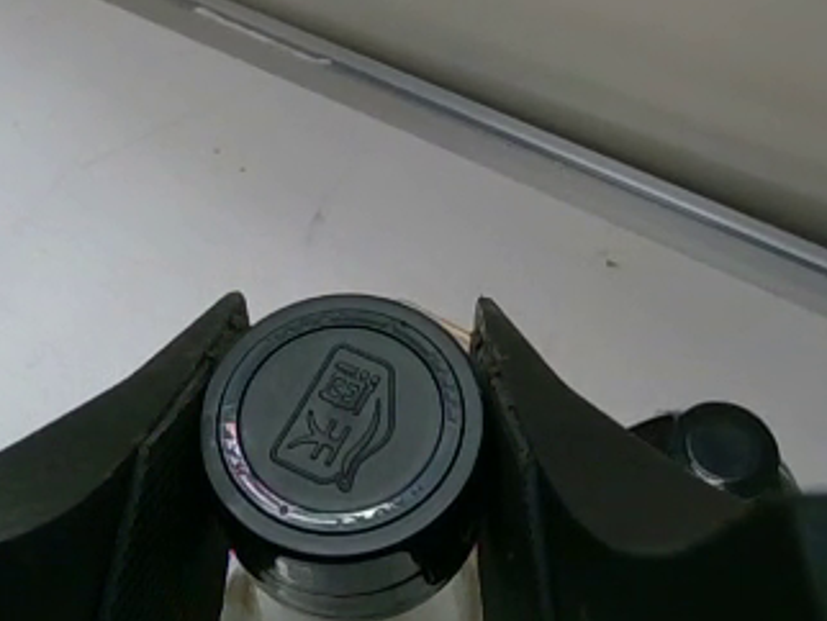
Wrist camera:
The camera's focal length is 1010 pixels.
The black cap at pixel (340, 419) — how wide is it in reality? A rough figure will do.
1 inch.

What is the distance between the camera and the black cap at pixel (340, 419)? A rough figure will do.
4 inches.

